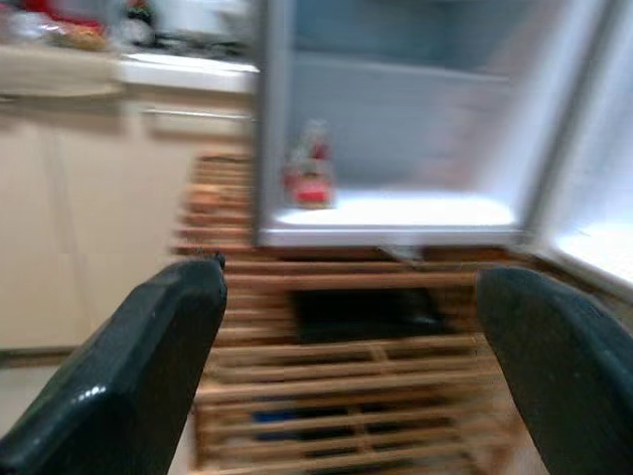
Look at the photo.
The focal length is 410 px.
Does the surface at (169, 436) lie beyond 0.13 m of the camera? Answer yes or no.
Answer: no
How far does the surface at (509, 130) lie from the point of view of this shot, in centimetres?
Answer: about 57.9 cm
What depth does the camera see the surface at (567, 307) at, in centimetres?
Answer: about 7.0 cm
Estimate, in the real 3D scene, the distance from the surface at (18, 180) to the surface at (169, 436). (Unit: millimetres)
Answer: about 978 mm
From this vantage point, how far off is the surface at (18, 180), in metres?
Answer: about 0.838 m
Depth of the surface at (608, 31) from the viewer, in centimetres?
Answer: about 44.2 cm
